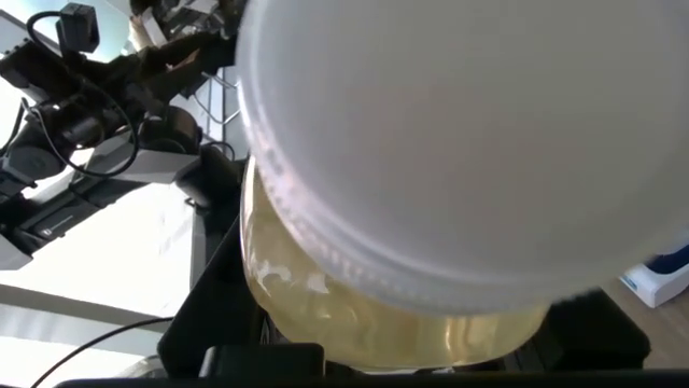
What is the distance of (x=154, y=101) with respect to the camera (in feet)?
1.625

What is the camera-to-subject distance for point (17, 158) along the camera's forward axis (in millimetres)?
475

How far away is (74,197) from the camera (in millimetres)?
552

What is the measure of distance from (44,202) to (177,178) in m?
0.206

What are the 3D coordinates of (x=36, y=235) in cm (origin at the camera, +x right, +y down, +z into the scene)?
(-47.9, 6.7, 54.9)

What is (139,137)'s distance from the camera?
51.3cm

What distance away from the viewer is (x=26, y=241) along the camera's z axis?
1.801ft

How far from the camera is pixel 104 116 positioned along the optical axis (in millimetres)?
479

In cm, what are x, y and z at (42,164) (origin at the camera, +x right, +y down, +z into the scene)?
(-41.4, -4.0, 48.4)

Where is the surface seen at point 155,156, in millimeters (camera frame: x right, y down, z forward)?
(-283, -55, 534)

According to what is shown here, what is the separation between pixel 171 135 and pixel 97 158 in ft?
0.353

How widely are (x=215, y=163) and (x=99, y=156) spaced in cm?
16.6

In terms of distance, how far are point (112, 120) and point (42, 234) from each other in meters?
0.236

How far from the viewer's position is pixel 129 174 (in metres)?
0.526

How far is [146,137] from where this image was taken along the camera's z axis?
0.520 meters

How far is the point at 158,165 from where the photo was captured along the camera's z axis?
1.775 feet

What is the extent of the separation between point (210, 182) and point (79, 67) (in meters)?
0.239
